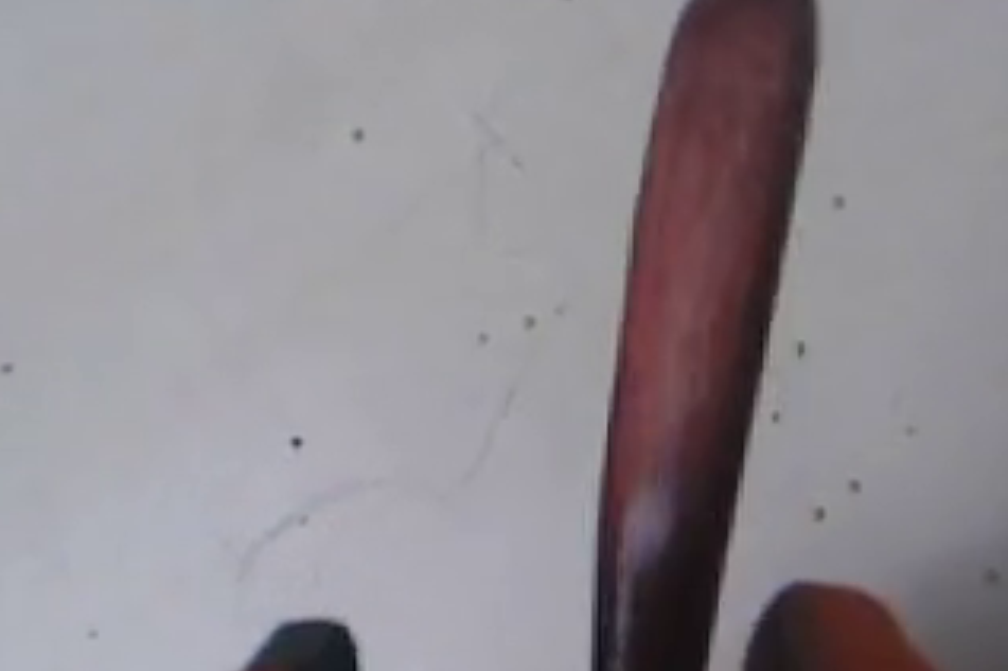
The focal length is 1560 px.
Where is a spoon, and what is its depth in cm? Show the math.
Location: (742, 46)
Opposite edges: (597, 537), (723, 555)
Span in the image = sqrt((723 - 597)^2 + (555 - 537)^2) = 127 px
Real span ≈ 1.1 cm
Depth = focal length * real span / span in the image = 1560 * 1.1 / 127 = 13.5 cm
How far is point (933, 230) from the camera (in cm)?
18.8
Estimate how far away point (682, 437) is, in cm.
13.6
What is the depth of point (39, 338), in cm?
24.3
